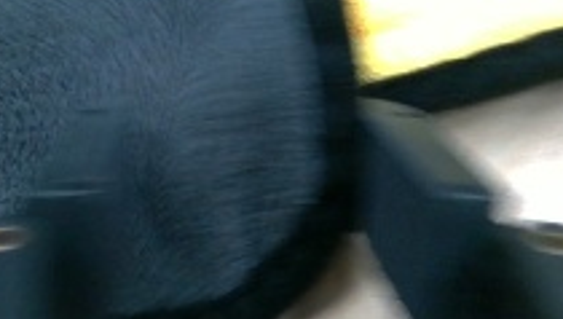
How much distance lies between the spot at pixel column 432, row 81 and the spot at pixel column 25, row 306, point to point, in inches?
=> about 3.2 in
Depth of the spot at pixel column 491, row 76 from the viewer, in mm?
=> about 113 mm
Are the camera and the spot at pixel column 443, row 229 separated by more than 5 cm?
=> yes
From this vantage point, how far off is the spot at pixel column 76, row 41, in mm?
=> about 95 mm
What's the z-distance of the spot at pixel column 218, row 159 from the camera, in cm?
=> about 9.3 cm
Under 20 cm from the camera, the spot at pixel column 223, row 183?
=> yes
